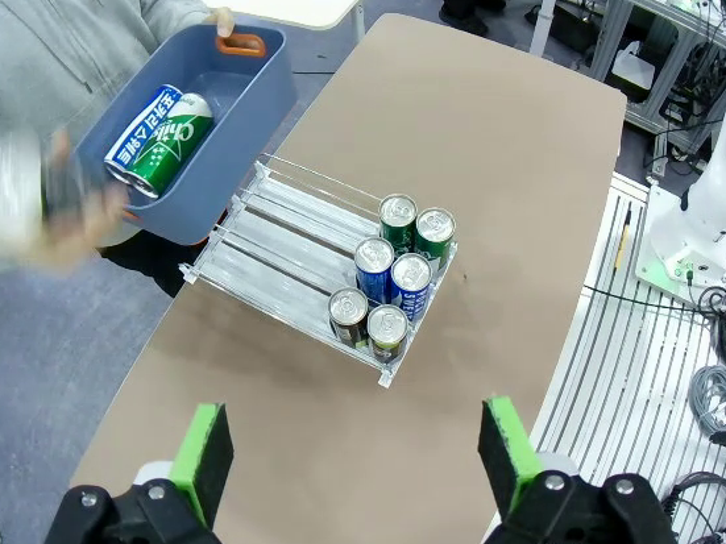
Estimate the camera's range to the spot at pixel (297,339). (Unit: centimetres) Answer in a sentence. The image puts the spot at pixel (297,339) at a depth of 71.1 centimeters.
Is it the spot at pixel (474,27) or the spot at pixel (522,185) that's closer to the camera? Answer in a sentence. In the comparison between the spot at pixel (474,27) and the spot at pixel (522,185), the closer to the camera is the spot at pixel (522,185).
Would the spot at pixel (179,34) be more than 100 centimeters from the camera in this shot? No.
